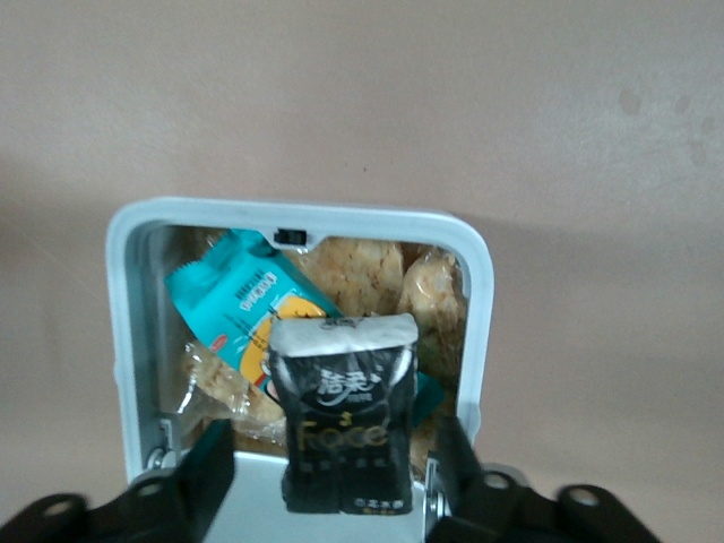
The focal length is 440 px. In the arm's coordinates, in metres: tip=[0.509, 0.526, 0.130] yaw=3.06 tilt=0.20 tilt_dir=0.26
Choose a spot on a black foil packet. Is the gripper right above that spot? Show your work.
Black foil packet: pixel (345, 413)
Where the gripper would land: (336, 432)
Gap right in the image ≈ 0.007 m
Gap up in the image ≈ 0.014 m
Image right, in the arm's axes = (cos(yaw), sin(yaw)) = (cos(3.06), sin(3.06)) = (-0.997, 0.082)
Image up, in the arm's axes = (-sin(yaw), cos(yaw)) = (-0.082, -0.997)
Move = gap right × image right + gap up × image up = 0.007 × (-0.997, 0.082) + 0.014 × (-0.082, -0.997) = (-0.008, -0.013) m
Goal = tip + move = (0.509, 0.526) + (-0.008, -0.013) = (0.501, 0.513) m
Distance to move = √((-0.008)² + (-0.013)²) = 0.015 m
Lined up (within 0.02 m)? 0.015 < 0.02, so yes
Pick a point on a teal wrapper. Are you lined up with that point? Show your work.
Teal wrapper: pixel (243, 299)
Where the gripper would land: (336, 432)
Gap right in the image ≈ -0.039 m
Gap up in the image ≈ 0.048 m
Image right, in the arm's axes = (cos(yaw), sin(yaw)) = (cos(3.06), sin(3.06)) = (-0.997, 0.082)
Image up, in the arm's axes = (-sin(yaw), cos(yaw)) = (-0.082, -0.997)
Move = gap right × image right + gap up × image up = -0.039 × (-0.997, 0.082) + 0.048 × (-0.082, -0.997) = (0.035, -0.051) m
Goal = tip + move = (0.509, 0.526) + (0.035, -0.051) = (0.544, 0.475) m
Distance to move = √(0.035² + (-0.051)²) = 0.062 m
Lined up (within 0.02 m)? 0.062 ≥ 0.02, so no
